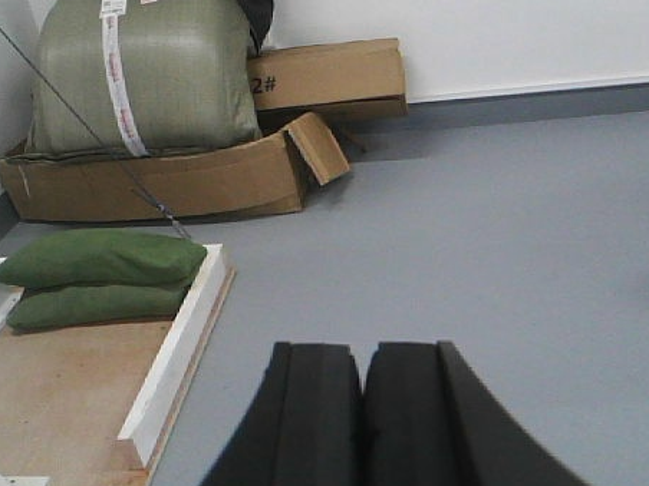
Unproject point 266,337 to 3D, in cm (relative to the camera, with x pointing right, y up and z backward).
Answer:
(-13.0, -21.4, -162.8)

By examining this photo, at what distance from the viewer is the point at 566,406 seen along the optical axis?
1314 millimetres

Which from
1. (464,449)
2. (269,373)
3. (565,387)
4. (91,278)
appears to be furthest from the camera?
(91,278)

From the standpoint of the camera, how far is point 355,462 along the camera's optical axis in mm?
101

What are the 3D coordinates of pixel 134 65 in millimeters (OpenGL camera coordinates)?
(-513, 483, -1936)

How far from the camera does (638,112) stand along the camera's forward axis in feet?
7.768

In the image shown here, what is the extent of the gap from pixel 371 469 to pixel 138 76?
1966 mm

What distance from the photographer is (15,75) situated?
2.367 metres

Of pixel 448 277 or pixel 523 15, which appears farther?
pixel 523 15

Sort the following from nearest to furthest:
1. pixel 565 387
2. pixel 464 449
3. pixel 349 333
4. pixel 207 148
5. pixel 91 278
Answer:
pixel 464 449, pixel 565 387, pixel 349 333, pixel 91 278, pixel 207 148

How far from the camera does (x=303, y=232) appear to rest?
201.5cm

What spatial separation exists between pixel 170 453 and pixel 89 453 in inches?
5.95

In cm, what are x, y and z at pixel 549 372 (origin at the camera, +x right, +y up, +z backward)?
(44.3, -25.5, -139.6)

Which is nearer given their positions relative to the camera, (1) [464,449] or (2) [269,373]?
(1) [464,449]

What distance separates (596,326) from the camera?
148.8 cm

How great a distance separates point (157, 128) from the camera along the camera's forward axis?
195.3 cm

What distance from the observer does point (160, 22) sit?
1.958 meters

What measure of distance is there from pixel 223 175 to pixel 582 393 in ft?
3.729

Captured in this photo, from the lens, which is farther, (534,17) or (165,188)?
(534,17)

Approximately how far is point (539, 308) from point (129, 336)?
933 millimetres

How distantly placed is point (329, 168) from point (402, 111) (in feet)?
1.073

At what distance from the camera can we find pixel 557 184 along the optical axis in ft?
6.660

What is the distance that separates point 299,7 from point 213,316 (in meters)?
1.162
